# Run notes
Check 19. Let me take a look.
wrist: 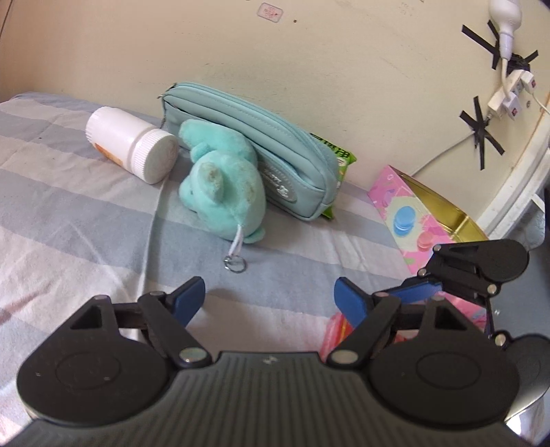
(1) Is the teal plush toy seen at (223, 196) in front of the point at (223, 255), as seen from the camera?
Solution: yes
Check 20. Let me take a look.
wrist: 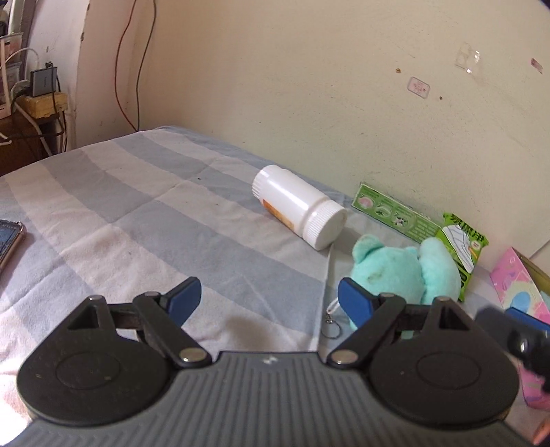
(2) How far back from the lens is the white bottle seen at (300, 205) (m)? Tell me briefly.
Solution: Roughly 0.235 m.
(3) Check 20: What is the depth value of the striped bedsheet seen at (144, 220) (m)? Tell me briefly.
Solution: About 0.210 m from the camera.
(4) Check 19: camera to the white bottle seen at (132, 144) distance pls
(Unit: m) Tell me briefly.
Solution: I'd estimate 0.186 m.
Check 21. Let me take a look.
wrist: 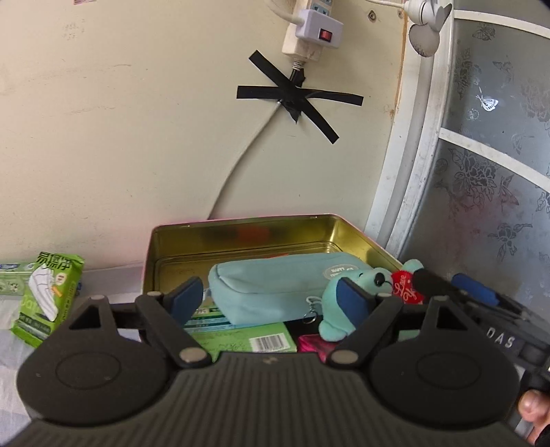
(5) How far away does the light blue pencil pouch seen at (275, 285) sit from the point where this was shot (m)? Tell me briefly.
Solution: Its depth is about 0.254 m.
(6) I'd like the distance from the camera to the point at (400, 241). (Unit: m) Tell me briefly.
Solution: I'd estimate 0.502 m.
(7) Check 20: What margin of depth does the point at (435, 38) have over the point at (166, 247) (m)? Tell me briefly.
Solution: I'd say 0.037 m.
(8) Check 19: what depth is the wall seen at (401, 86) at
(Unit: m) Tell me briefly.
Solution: Depth: 0.332 m.
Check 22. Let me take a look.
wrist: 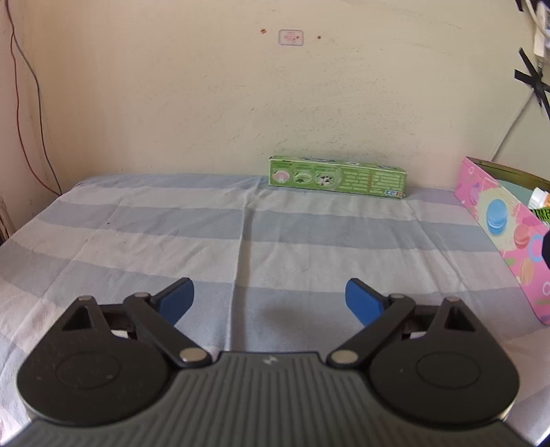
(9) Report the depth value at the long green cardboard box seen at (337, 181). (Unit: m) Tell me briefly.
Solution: The depth is 0.324 m.
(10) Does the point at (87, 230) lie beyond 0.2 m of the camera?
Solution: yes
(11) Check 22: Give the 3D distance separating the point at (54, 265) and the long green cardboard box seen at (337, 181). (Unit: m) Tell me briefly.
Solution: Just about 0.355 m.
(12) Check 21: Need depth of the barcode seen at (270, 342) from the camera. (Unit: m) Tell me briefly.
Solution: 0.215 m or so.
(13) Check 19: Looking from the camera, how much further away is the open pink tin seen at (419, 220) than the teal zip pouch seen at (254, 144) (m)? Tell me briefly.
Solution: Roughly 0.072 m.
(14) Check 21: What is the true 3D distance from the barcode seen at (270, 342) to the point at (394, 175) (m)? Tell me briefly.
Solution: Estimated: 0.394 m.
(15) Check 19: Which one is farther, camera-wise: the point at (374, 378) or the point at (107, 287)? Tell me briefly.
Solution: It's the point at (107, 287).
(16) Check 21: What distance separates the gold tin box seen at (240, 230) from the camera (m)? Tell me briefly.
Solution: Estimated at 0.360 m.
